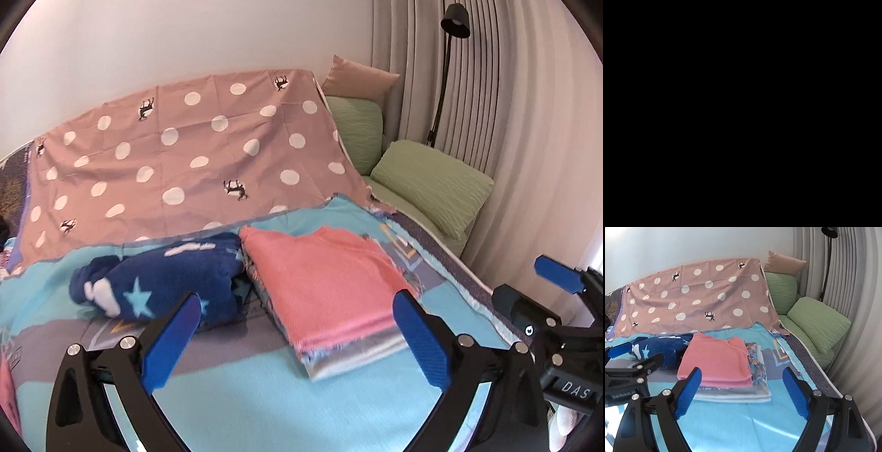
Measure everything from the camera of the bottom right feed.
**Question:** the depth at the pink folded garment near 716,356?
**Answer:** 331 mm

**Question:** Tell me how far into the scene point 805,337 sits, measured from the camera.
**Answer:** 758 mm

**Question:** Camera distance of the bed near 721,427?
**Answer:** 221 mm

